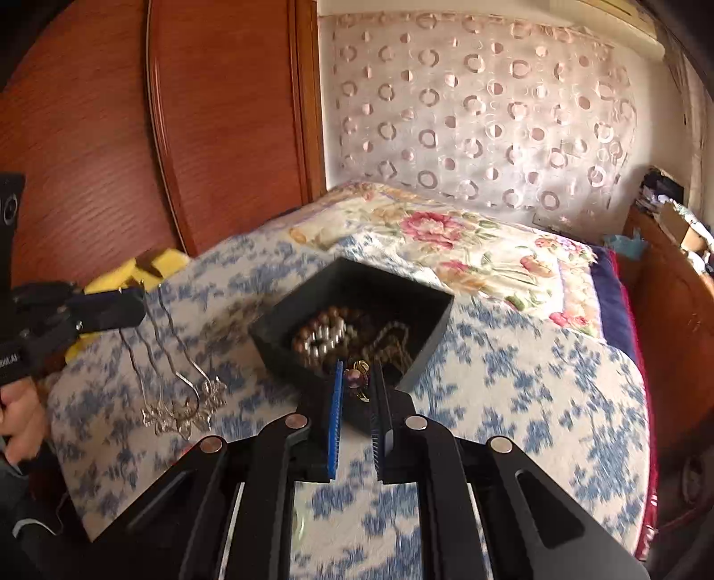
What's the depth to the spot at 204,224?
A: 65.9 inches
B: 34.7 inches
B
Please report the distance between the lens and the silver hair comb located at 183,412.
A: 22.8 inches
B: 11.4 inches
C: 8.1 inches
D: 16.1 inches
C
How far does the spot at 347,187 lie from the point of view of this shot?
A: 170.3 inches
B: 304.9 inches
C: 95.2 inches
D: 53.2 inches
D
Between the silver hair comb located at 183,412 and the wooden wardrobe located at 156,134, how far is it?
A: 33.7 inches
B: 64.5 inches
A
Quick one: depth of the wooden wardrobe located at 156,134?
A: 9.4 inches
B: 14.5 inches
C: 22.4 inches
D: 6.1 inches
C
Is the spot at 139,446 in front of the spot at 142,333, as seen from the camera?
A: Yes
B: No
A
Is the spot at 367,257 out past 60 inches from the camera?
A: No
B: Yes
A
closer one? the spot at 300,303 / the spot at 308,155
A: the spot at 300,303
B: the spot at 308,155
A
